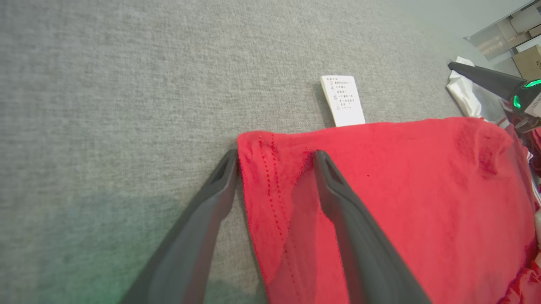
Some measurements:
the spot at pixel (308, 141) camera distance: 10.6 centimeters
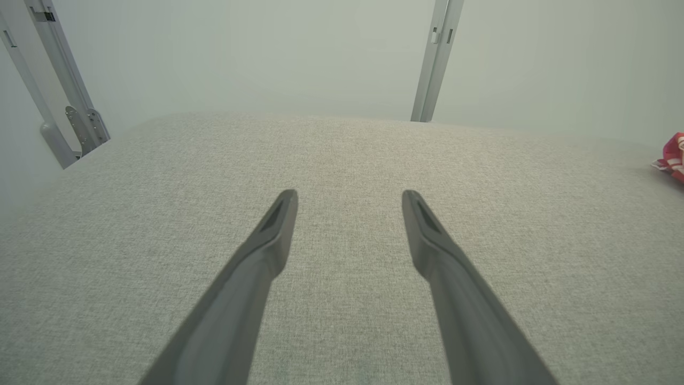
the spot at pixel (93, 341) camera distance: 14.9 centimeters
